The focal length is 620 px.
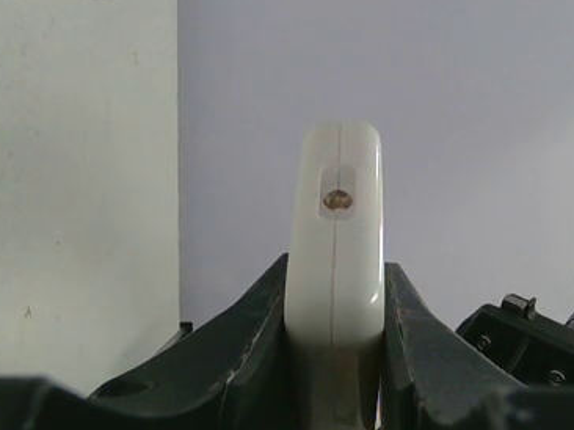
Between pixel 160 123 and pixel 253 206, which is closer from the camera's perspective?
pixel 160 123

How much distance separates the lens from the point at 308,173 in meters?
0.117

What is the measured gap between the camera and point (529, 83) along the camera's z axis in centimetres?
83.3

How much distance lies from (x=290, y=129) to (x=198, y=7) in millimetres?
207

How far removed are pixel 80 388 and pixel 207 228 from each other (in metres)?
0.379

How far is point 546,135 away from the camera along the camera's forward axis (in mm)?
836

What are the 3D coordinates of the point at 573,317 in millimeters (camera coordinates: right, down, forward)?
(139, 50, 287)

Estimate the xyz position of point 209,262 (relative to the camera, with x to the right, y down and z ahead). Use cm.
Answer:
(-10.3, 6.5, 86.5)

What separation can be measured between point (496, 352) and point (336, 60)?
66.5cm

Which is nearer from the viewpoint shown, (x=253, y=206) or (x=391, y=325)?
(x=391, y=325)

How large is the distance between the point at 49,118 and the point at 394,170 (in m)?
0.509

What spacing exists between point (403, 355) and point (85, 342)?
0.472 meters

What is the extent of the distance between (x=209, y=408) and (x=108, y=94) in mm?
537

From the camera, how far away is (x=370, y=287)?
101 millimetres

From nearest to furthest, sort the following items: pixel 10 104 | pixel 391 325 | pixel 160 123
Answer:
1. pixel 391 325
2. pixel 10 104
3. pixel 160 123

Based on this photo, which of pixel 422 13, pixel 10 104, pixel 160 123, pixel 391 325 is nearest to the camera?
pixel 391 325

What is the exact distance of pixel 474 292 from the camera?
0.851m

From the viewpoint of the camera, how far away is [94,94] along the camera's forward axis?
0.530 metres

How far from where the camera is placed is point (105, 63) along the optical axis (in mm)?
555

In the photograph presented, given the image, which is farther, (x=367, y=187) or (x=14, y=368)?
(x=14, y=368)

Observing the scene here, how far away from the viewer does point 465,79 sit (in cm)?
83.6

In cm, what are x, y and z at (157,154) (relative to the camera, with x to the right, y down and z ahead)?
(-14.6, -6.9, 72.7)

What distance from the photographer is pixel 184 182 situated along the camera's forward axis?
0.860 m
